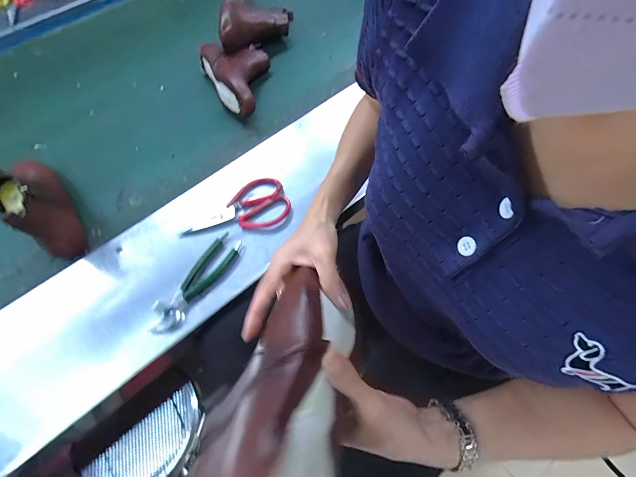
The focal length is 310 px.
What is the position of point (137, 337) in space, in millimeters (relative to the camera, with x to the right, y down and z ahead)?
(-280, 154, 479)

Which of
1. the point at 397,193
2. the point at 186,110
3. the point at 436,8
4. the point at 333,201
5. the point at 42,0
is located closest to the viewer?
the point at 436,8

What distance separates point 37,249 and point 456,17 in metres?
0.721

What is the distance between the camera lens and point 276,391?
22.3cm

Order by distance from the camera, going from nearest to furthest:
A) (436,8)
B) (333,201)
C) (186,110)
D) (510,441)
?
(436,8)
(510,441)
(333,201)
(186,110)

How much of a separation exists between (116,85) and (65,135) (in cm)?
20.1

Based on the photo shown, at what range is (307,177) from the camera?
0.611m

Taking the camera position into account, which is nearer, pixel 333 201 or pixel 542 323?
pixel 542 323

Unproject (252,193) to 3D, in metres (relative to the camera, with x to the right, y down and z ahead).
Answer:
(-0.123, -0.085, 0.584)

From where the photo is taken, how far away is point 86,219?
597 millimetres

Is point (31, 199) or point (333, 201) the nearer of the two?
point (333, 201)

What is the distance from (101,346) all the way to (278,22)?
80.2 centimetres

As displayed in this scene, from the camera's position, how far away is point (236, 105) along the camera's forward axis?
0.653 meters

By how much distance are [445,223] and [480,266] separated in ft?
0.116

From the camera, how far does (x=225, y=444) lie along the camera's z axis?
226 millimetres

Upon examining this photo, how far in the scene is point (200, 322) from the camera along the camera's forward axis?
49.4 cm

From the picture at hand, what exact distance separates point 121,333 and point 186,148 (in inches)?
15.68

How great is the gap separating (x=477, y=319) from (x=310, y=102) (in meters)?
0.652

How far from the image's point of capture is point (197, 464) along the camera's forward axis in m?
0.247

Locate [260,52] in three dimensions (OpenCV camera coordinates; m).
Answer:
(-0.142, -0.454, 0.755)

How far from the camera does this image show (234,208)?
1.892 ft

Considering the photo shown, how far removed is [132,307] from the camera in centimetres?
50.1

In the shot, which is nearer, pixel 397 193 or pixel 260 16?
pixel 397 193
